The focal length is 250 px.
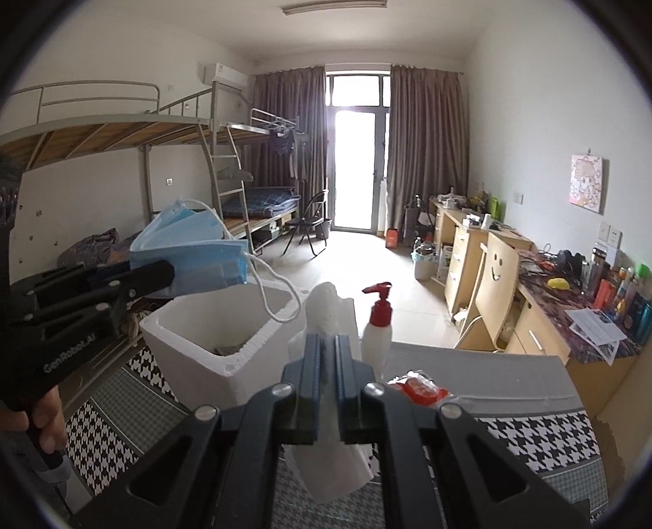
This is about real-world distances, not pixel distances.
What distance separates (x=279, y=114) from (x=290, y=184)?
1.171 m

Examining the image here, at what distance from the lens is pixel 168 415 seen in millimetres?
284

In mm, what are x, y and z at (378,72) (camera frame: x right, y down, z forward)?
(766, -3015, 2696)

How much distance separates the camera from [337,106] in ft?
10.251

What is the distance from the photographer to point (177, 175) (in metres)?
2.337

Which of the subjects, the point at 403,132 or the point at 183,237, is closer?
the point at 183,237

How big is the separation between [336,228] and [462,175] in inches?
83.45

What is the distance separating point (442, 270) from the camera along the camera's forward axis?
2.295m

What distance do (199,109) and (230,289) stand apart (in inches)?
123.31

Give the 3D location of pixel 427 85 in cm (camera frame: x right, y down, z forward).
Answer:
(142.3, -271.4, 254.1)

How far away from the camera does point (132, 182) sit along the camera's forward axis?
1742mm

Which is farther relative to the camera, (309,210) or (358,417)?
(309,210)

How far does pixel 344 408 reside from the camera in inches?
2.89

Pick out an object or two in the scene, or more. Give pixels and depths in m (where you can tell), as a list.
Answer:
- small red packet (420, 389): 0.334 m
- white foam box (228, 338): 0.398 m
- houndstooth-patterned table (530, 431)

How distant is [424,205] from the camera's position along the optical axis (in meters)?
3.117

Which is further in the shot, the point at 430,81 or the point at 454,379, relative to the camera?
the point at 430,81

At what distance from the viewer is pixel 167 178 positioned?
7.188 ft

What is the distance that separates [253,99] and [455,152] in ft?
10.543
